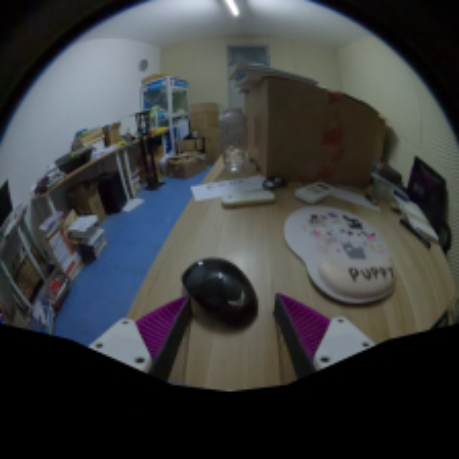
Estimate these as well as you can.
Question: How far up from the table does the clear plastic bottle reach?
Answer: 0.196 metres

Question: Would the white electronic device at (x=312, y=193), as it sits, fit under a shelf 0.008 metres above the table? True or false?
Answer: False

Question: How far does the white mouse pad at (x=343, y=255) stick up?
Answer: 0.024 metres

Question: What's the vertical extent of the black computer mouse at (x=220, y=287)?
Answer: 0.035 metres

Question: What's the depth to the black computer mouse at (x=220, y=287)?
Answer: 0.186 metres

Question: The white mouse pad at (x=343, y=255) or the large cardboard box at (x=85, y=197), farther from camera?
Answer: The large cardboard box

